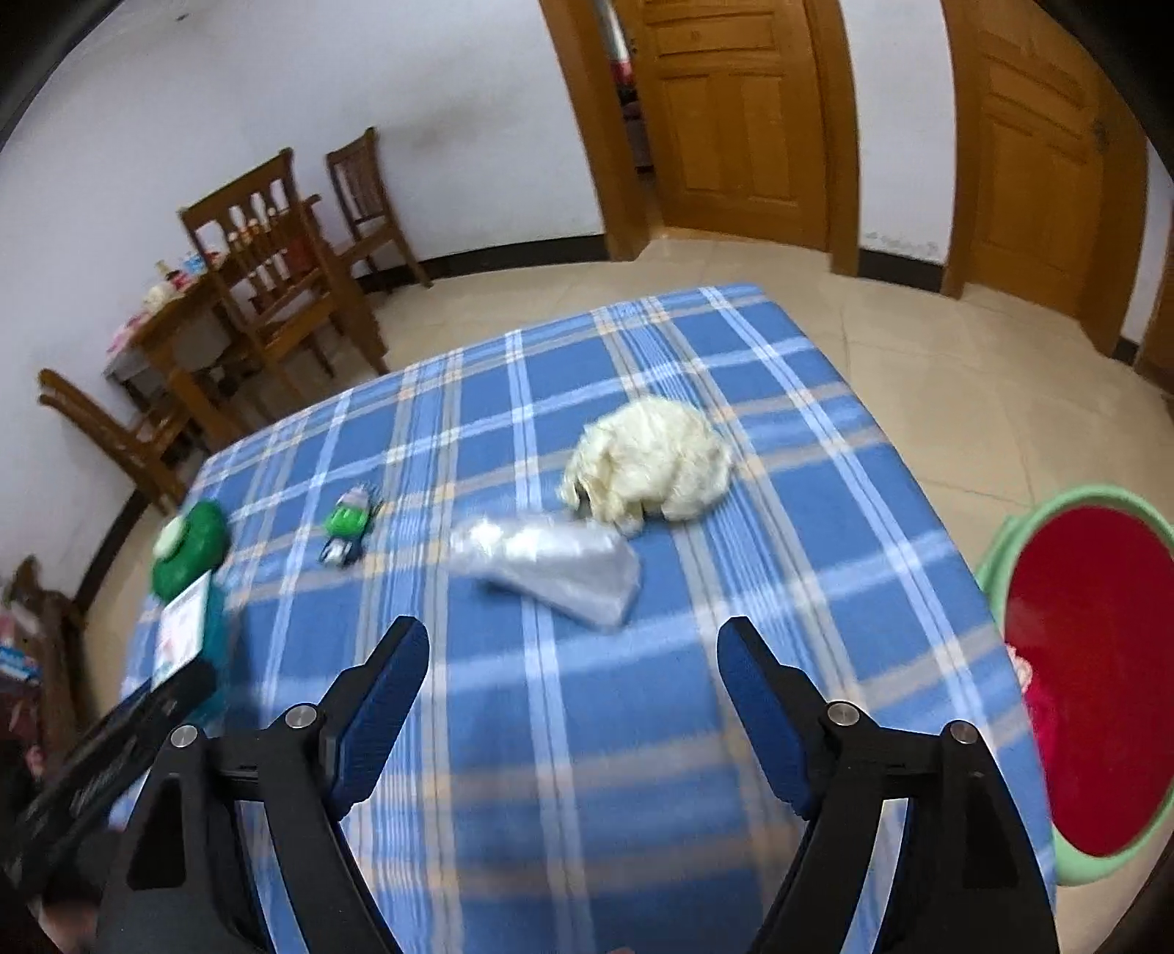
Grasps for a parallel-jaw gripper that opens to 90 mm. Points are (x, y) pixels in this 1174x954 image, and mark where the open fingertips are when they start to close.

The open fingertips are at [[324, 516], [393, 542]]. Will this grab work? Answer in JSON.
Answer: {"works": true}

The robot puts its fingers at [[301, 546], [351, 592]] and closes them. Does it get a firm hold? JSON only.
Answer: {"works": false, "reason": "slips"}

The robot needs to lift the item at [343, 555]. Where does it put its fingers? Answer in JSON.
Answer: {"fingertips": [[319, 529], [391, 536]]}

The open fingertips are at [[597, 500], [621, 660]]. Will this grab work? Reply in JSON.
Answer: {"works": false, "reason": "slips"}

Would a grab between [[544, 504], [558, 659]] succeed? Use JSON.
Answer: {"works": true}

